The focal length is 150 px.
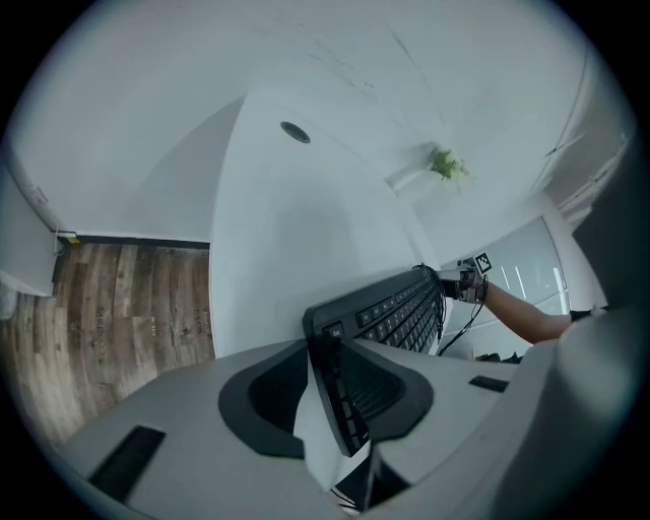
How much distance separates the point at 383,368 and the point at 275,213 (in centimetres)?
14.6

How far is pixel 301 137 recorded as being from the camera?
0.791 feet

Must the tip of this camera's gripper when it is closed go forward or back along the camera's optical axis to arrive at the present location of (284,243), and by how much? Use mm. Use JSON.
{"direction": "forward", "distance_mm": 25}

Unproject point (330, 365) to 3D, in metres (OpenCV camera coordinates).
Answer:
(0.003, 0.075, 0.097)

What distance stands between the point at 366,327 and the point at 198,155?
0.536m

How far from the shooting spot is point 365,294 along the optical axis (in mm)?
130

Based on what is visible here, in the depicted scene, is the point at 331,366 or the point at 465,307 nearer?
the point at 331,366

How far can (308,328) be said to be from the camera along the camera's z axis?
0.102 m

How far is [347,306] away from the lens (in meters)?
0.117

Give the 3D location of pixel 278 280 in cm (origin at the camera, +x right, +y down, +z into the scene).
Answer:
(-3.7, 1.6, 11.6)

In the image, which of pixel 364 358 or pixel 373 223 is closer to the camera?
pixel 364 358

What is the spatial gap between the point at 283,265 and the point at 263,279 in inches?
0.90

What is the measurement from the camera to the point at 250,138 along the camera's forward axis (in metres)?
0.154

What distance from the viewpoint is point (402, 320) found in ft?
0.492

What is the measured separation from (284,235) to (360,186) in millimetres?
268

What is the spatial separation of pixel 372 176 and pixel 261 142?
38.7cm

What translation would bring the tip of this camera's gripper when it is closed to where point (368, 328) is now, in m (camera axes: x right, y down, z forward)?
(0.028, 0.005, 0.010)

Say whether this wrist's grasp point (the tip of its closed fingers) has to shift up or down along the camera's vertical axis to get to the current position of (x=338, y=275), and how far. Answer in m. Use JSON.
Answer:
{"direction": "up", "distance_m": 0.036}

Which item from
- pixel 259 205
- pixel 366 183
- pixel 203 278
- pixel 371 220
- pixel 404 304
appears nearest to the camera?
pixel 259 205

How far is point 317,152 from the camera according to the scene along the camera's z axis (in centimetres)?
25.7

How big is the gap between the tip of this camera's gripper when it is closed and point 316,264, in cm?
6.5

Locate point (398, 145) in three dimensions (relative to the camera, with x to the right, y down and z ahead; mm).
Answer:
(248, -390, 423)

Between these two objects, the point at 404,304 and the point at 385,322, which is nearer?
the point at 385,322

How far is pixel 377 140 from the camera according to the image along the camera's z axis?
0.395 m

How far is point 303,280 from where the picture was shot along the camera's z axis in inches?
5.19

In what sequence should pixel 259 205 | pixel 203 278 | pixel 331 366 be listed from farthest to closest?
pixel 203 278 → pixel 259 205 → pixel 331 366

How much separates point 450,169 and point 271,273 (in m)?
0.677
